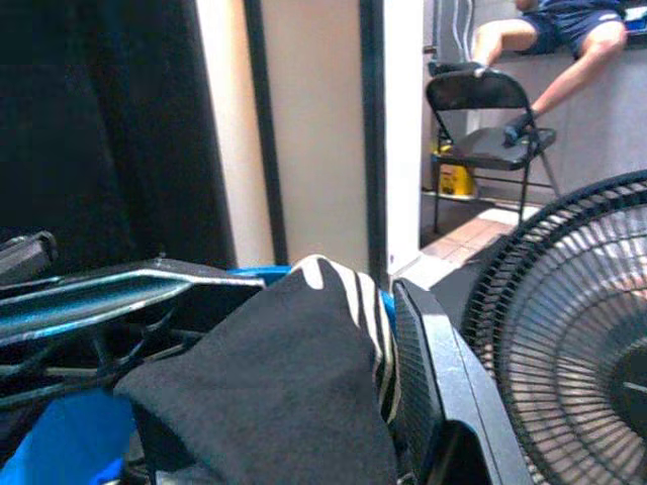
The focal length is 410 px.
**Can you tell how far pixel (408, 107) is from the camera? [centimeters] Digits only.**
119.6

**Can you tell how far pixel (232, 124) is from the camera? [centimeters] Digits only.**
91.5

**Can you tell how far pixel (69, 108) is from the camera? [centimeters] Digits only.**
43.2

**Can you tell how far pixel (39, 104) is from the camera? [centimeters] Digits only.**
41.3

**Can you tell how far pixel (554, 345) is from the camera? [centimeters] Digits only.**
36.3

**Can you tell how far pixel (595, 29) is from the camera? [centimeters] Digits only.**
148.5

